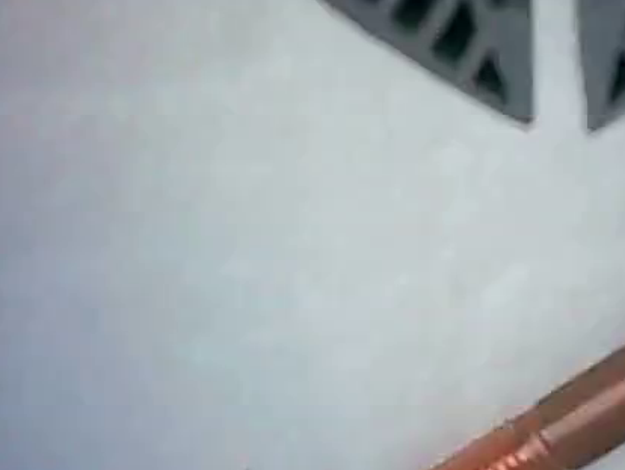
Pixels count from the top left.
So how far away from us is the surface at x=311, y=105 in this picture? Approx. 188 mm
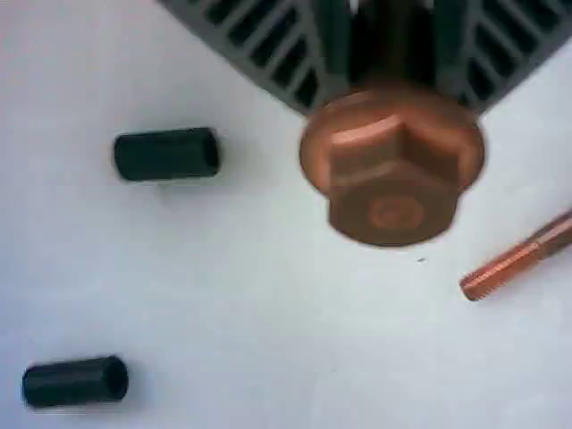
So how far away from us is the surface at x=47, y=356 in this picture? Approx. 265 mm
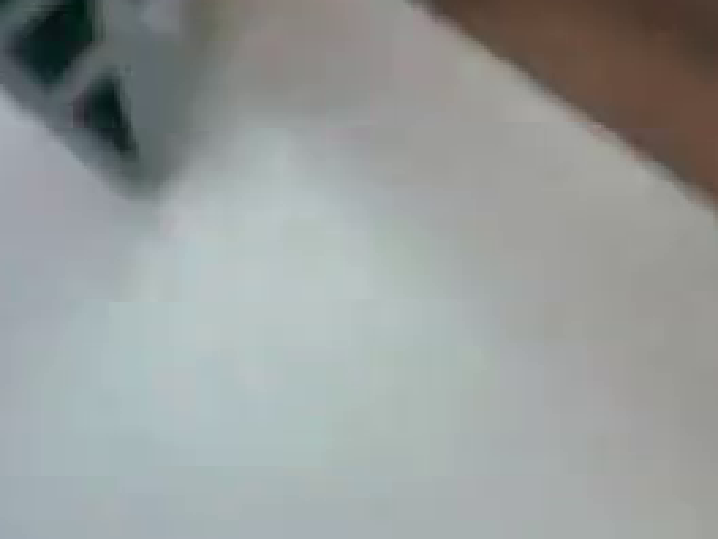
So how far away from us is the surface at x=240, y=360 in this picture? Approx. 125 mm
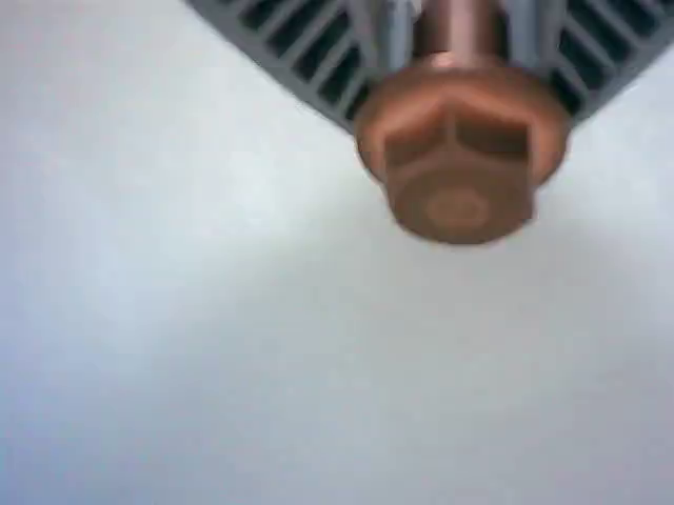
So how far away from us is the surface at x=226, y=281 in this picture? Approx. 143 mm
